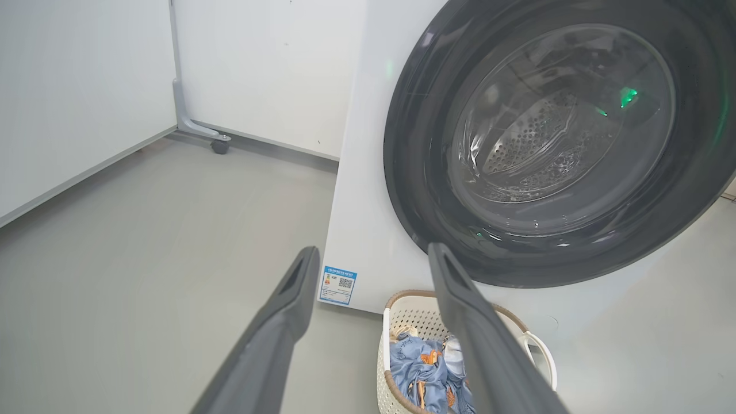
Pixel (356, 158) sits forty-three centimetres from the camera.
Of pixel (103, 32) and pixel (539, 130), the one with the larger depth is pixel (103, 32).
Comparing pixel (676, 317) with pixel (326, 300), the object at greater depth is pixel (676, 317).
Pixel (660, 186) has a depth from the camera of thirty-nine centimetres.
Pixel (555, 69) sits thirty-six centimetres from the camera.
